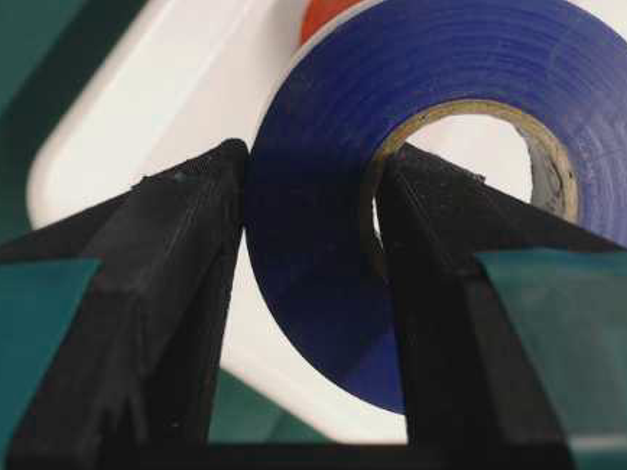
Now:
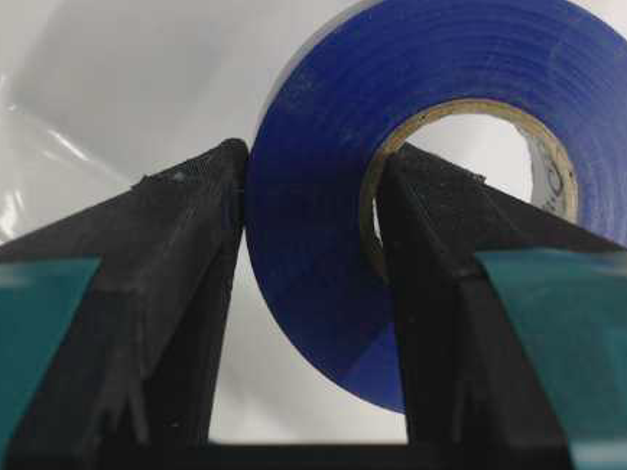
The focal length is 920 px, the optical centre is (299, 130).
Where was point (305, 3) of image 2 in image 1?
hidden
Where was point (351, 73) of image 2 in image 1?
moved
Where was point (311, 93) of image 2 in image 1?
moved
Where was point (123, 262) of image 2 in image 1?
on the gripper
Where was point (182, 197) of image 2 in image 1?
on the gripper
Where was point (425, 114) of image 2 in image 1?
moved
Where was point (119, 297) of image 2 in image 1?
on the gripper
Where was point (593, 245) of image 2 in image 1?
on the gripper
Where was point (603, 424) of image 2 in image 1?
on the gripper
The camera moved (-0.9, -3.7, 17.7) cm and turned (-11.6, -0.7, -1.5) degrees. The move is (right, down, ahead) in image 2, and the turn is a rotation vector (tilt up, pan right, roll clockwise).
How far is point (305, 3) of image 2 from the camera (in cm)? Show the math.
Match in image 1: hidden, so can't triangulate
Depth: about 21.4 cm
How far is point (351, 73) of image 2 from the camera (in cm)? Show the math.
Match in image 1: it moved, so can't triangulate
Depth: about 13.4 cm
